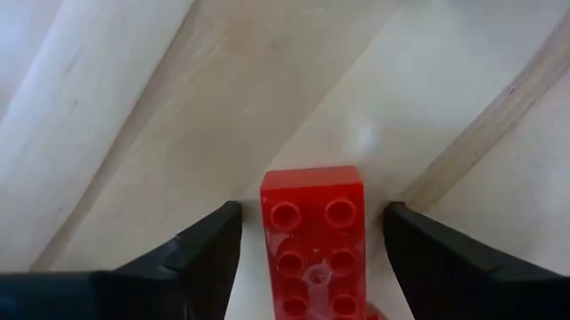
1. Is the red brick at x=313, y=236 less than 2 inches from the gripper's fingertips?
Yes.
